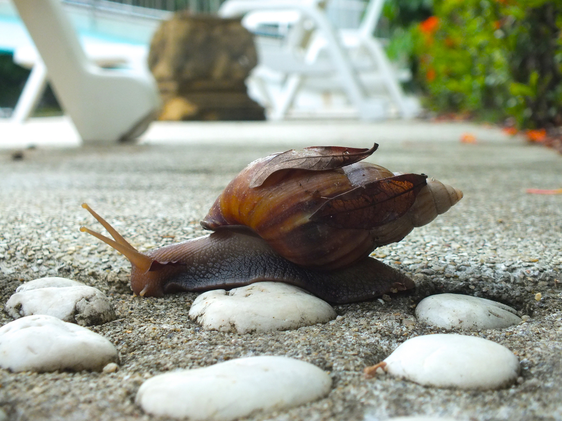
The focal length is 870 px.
Question: please estimate depth for the snail
Answer: 27.0 centimeters.

Question: narrower than 7 centimeters, the snail? Return a boolean.
Answer: True

Question: Please check if the snail shell at (320, 192)'s width goes beyond 1.8 centimeters. Return a boolean.
Answer: True

Question: Determine the length of the smooth white stone at (260, 308).
Answer: 4.4 centimeters.

Question: How long is the snail physically?
Answer: 12.1 centimeters.

Question: Which object is physically larger, the leaf on snail shell at (311, 160) or the snail shell at (320, 192)?
Answer: The snail shell.

